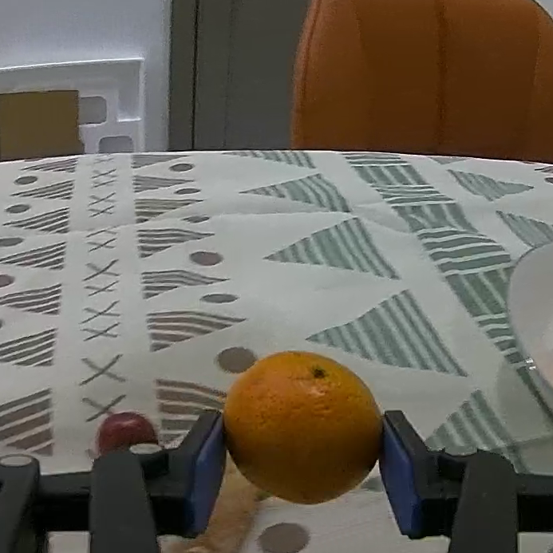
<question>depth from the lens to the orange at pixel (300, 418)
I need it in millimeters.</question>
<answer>134 millimeters</answer>
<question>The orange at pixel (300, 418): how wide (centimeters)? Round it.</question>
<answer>4 centimeters</answer>
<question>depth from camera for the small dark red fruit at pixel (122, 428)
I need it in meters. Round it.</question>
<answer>0.22 meters</answer>
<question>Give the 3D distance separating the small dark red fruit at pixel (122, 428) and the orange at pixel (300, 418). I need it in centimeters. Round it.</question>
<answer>11 centimeters</answer>
